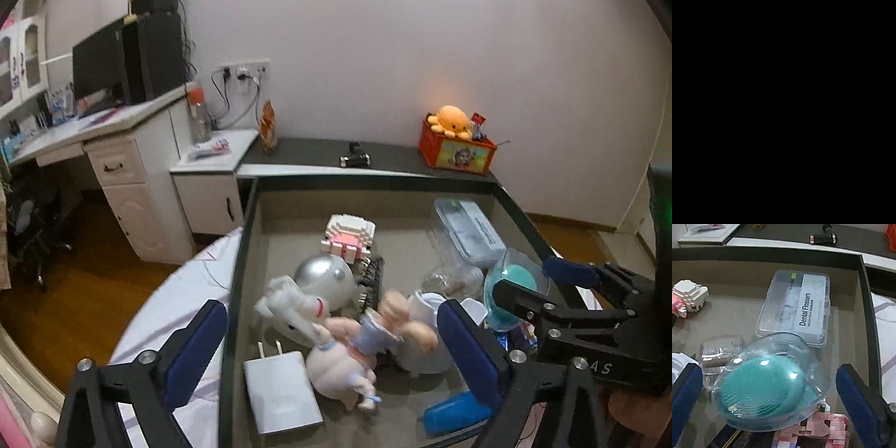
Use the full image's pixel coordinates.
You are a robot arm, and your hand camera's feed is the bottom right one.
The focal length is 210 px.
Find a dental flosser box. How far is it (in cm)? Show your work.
Pixel: (798, 306)
Edge pixels: (764, 301), (829, 312)
Apparent size = sqrt((829 - 764)^2 + (312 - 301)^2) = 66 px
True size ≈ 6.0 cm
Depth = focal length * true size / apparent size = 210 * 6.0 / 66 = 19.1 cm
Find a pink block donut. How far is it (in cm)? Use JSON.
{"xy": [813, 446], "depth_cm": 11.4}
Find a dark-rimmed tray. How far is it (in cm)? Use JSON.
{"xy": [869, 317], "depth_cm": 14.5}
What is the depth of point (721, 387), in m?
0.118
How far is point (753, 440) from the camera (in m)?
0.134
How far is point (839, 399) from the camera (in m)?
0.151
